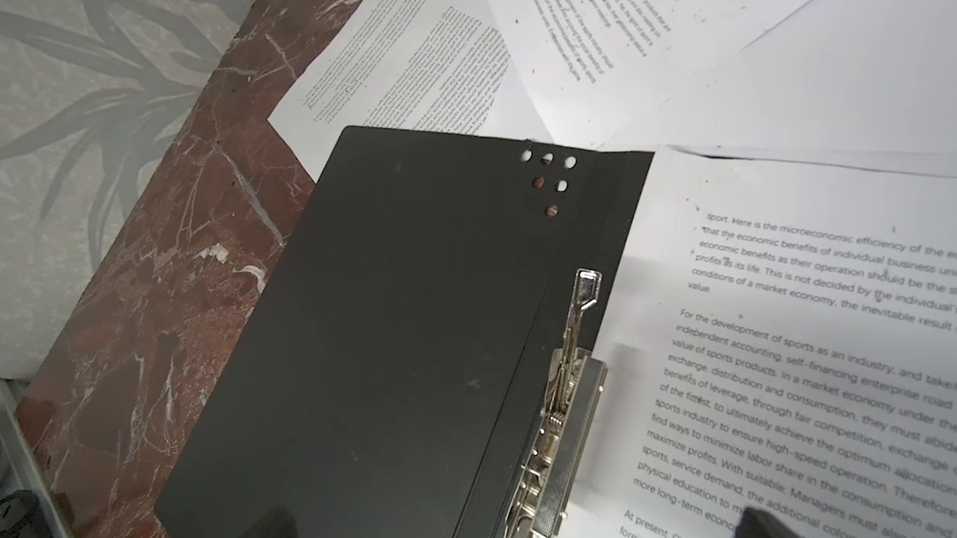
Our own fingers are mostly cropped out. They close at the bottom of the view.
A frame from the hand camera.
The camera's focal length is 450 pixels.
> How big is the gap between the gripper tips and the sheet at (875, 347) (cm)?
15.5cm
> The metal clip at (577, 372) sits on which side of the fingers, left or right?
Right
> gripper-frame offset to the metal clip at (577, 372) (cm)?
Right: 3.2cm, down: 3.8cm, forward: 9.7cm
